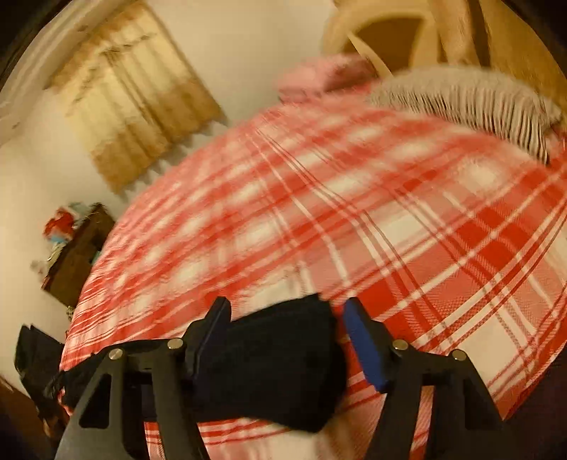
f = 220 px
Query: How far is the surface at (122,143) from where the picture was taken (metres)?
Result: 1.63 metres
Query: How far is the surface at (185,264) from where the picture was taken (metres)?
Result: 0.43 metres
Query: How far is the surface at (198,114) from where the picture was taken (metres)?
Result: 1.77 metres
Query: How far is the surface at (378,205) from where the picture was taken (metres)?
Result: 0.29 metres
Query: How far is the surface at (289,58) from where the picture was taken (metres)?
Result: 1.62 metres
Query: How far is the surface at (162,139) from where the picture was taken (metres)?
Result: 1.73 metres
Query: Find the distance between the surface at (204,129) and the camera. Answer in metres.
Result: 1.92 metres
